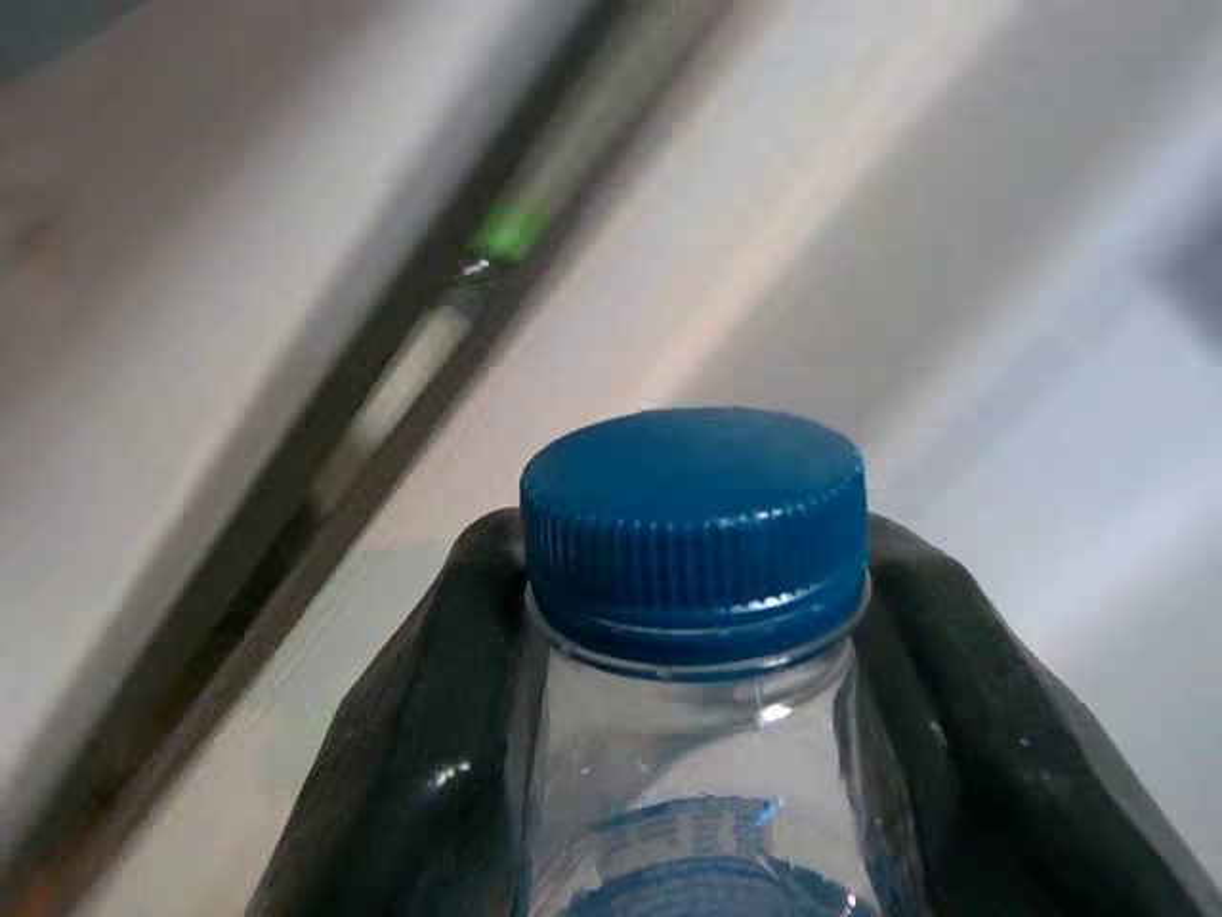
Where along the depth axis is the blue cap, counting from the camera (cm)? 6.0
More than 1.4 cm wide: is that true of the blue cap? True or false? true
